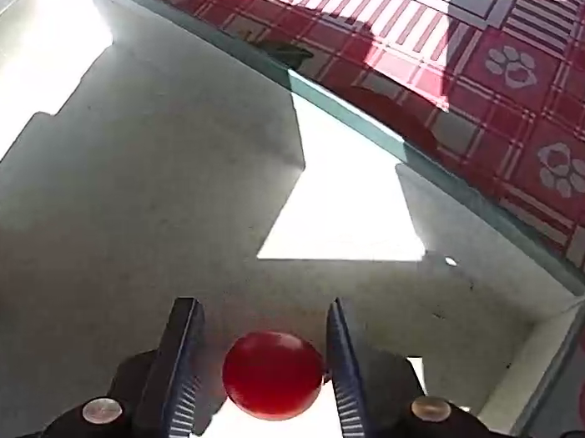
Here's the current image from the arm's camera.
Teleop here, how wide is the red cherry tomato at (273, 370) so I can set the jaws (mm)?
About 22 millimeters, judging by the image.

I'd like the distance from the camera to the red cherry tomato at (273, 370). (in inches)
Its depth is about 4.1 inches.

